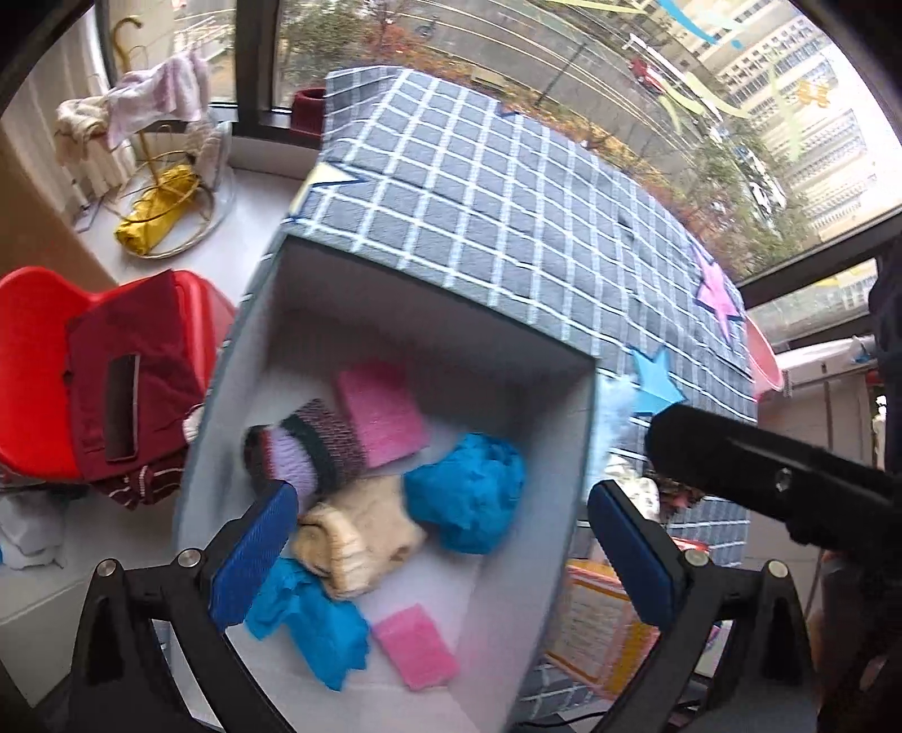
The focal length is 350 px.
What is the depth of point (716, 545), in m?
0.390
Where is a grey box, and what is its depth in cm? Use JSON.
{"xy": [570, 451], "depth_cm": 21.1}
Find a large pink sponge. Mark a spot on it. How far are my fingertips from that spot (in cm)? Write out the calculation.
Where the fingertips would meet: pixel (443, 476), depth ≈ 13.1 cm
Large pink sponge: pixel (381, 415), depth ≈ 23.8 cm
Forward = object depth − fingertip depth = 23.8 − 13.1 = 10.7 cm
Right of the fingertips ≈ -4.3 cm
Down from the fingertips ≈ -1.4 cm
Total distance = √(forward² + right² + down²) = √(10.7² + (-4.3)² + (-1.4)²) = 11.6 cm
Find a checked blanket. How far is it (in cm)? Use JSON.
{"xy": [508, 226], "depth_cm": 33.7}
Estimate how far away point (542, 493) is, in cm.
22.1
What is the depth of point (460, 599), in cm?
24.4
